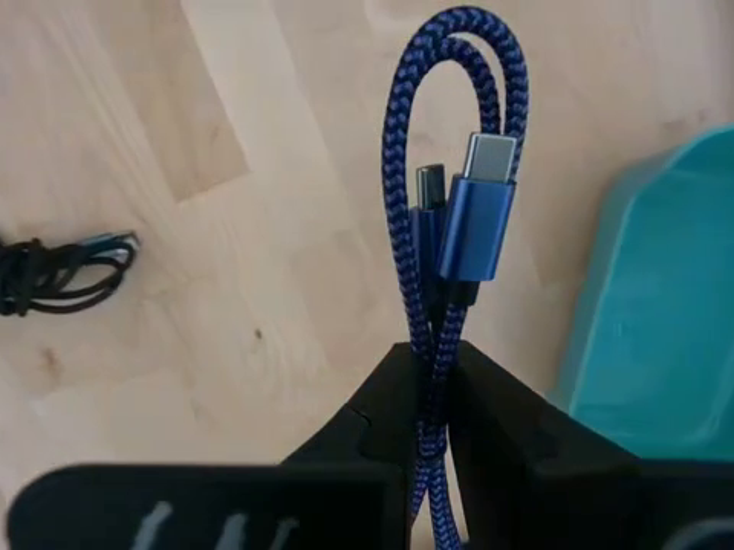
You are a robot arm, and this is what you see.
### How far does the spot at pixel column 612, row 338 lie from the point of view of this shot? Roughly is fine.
309mm

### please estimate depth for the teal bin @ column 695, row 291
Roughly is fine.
304mm

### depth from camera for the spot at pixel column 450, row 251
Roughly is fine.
84mm

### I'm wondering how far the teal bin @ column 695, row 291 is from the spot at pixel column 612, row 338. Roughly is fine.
59mm

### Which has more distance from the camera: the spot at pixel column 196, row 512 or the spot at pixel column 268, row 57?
The spot at pixel column 268, row 57

